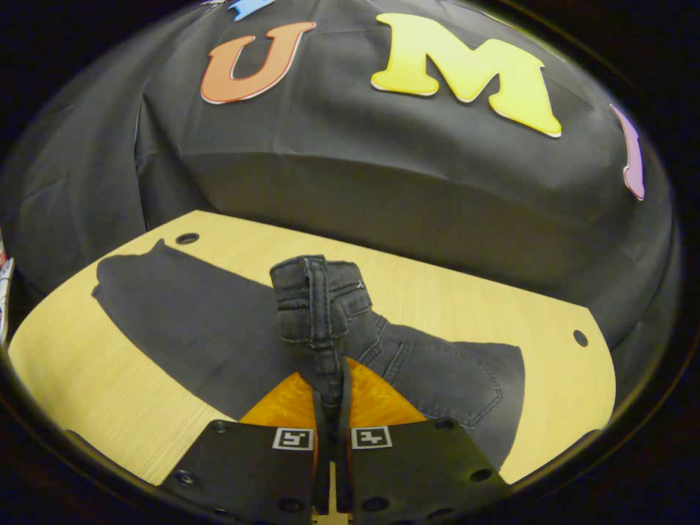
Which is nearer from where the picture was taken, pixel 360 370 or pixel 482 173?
pixel 360 370

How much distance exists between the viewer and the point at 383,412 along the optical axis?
3.34 inches

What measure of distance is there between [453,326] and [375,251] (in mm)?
250

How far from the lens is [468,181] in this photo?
1.252 feet

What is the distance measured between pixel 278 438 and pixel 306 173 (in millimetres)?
480

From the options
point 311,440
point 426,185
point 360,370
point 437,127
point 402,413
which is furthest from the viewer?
point 426,185

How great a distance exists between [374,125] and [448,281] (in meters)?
0.383

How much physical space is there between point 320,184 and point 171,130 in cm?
51.9

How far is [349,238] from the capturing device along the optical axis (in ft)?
1.719

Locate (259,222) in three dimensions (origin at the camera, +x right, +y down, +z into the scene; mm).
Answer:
(-225, -117, 556)

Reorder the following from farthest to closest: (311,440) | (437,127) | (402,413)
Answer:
1. (437,127)
2. (402,413)
3. (311,440)

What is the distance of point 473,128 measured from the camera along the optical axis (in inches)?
12.60

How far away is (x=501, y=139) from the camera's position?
1.028ft

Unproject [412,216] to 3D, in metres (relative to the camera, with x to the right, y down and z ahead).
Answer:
(0.127, -0.104, 0.457)

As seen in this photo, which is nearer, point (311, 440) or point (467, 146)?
point (311, 440)

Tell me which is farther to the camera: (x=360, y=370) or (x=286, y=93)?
(x=286, y=93)

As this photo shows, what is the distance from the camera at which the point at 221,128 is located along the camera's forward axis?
16.55 inches

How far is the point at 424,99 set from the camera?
0.316 metres

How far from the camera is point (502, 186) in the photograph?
1.196 ft

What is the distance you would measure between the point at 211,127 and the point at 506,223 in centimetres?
72.3

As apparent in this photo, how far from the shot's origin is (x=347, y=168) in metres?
0.421

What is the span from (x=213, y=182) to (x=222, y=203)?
72mm

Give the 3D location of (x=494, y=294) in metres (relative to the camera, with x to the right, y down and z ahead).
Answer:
(0.319, 0.076, 0.448)
